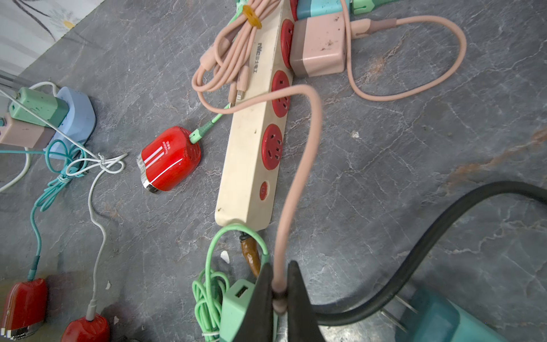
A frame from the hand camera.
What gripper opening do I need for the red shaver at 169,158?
6.7 cm
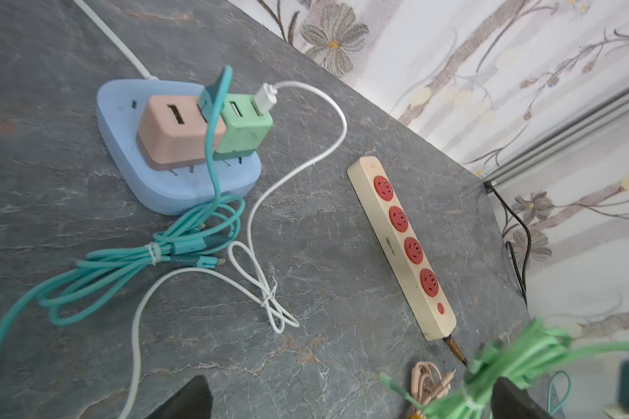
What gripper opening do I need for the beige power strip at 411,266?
4.8 cm
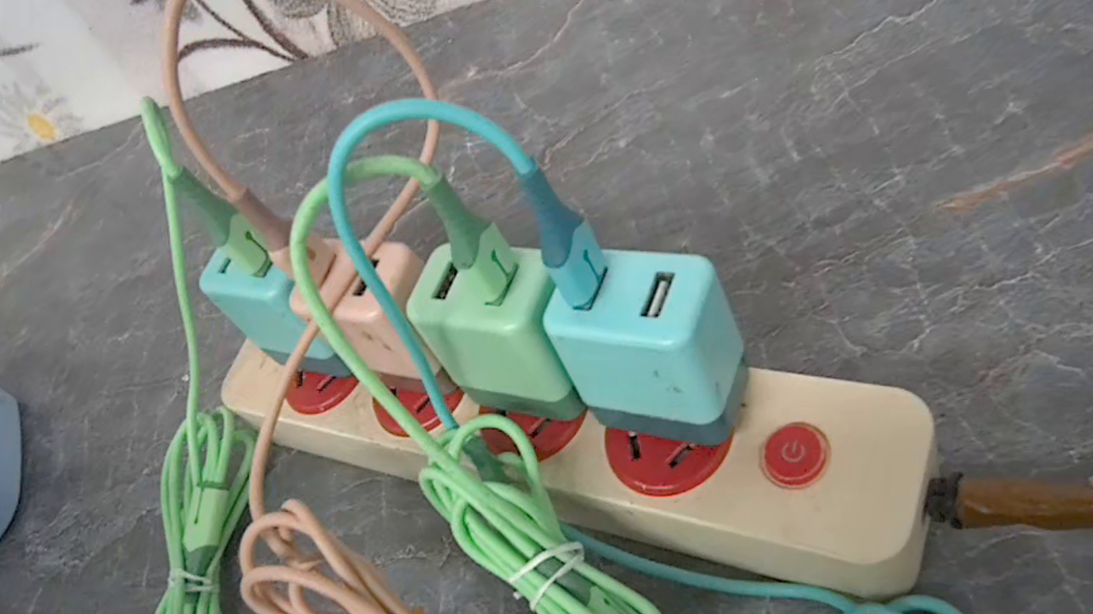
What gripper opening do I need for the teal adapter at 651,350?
5.2 cm
